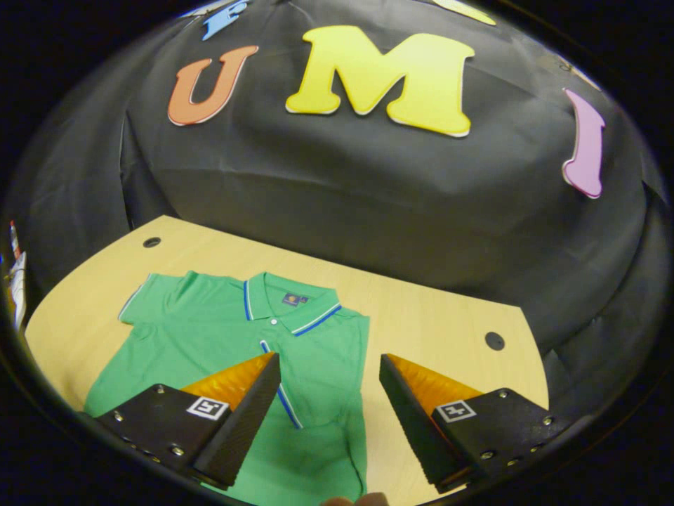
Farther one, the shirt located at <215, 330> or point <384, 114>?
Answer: point <384, 114>
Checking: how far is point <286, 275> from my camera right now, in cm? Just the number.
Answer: 44.9
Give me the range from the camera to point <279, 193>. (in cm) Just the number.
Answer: 46.6
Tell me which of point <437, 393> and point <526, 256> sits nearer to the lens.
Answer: point <437, 393>
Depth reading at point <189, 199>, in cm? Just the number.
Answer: 53.4
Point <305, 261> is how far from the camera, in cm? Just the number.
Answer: 50.4
